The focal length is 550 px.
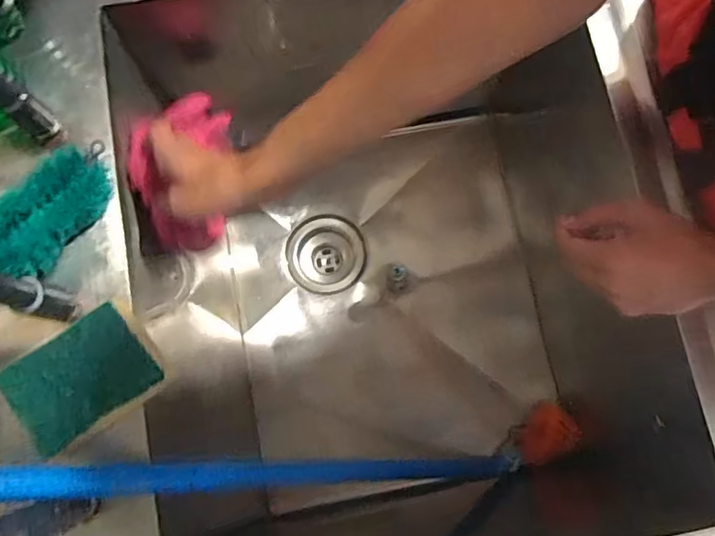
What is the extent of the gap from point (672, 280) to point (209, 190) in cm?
35.2

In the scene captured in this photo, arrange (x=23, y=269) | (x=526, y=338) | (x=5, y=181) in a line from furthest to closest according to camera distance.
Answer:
(x=526, y=338), (x=5, y=181), (x=23, y=269)

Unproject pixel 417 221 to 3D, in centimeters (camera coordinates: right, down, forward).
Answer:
(9.3, -7.1, 83.7)

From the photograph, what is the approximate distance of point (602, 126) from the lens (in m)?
0.709

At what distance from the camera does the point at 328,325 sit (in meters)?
0.786

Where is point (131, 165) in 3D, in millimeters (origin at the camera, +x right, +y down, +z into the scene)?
(-190, -87, 480)

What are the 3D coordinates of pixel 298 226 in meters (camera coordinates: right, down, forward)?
(-0.085, -0.060, 0.812)

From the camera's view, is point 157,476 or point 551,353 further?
point 551,353

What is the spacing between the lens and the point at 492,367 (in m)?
0.755

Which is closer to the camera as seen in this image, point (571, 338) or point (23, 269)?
point (23, 269)

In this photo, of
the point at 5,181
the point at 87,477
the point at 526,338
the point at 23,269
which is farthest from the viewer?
the point at 526,338

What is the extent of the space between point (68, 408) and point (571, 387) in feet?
2.165

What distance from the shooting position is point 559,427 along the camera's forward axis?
0.686 meters

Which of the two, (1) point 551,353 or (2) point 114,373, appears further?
(1) point 551,353

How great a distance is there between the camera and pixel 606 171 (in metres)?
0.728

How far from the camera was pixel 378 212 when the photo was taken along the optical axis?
82.9cm

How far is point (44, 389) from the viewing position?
0.401 metres

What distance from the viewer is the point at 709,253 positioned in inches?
15.14

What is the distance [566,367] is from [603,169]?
0.308m

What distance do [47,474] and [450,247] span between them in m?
0.642

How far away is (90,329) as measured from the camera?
1.359 ft

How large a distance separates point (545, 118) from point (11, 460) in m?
0.698

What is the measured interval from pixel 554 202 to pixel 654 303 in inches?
15.21
